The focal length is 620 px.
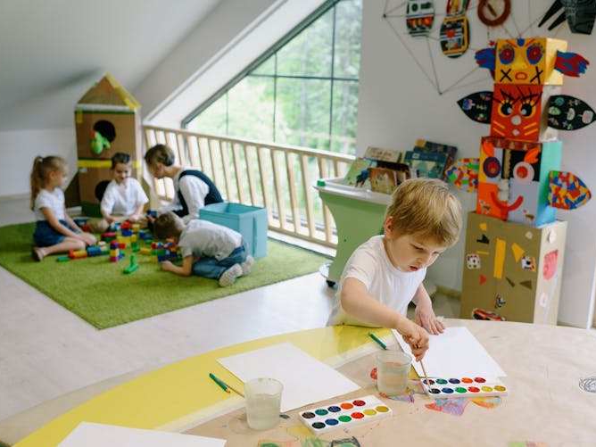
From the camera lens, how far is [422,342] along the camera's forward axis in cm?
134

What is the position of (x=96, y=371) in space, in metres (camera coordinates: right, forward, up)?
(-0.84, 2.62, -0.62)

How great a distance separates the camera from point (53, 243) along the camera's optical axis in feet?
13.9

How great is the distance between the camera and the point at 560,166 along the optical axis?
3001 millimetres

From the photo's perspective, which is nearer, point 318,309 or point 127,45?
point 318,309

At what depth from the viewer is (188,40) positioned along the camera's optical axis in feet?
17.5

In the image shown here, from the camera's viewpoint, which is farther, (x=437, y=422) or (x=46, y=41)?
(x=46, y=41)

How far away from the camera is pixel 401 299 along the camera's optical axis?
177cm

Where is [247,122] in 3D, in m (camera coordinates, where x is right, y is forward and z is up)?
(-0.47, 5.79, 0.94)

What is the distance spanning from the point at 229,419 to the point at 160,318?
2.13m

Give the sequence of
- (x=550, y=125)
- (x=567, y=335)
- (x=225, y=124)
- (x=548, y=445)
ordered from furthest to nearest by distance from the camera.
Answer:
(x=225, y=124), (x=550, y=125), (x=567, y=335), (x=548, y=445)

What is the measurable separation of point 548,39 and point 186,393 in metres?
2.19

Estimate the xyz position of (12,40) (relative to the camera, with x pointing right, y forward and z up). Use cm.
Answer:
(-207, 454, 132)

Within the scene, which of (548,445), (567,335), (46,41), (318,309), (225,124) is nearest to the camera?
(548,445)

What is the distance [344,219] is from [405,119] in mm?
701

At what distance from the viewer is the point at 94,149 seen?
5146 millimetres

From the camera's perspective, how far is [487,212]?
2931 millimetres

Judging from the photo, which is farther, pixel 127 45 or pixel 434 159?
pixel 127 45

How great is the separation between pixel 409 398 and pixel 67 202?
4853mm

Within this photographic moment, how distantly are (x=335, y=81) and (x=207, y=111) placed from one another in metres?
1.57

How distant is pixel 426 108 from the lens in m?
3.52

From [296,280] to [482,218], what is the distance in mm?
1305

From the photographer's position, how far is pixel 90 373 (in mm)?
2606
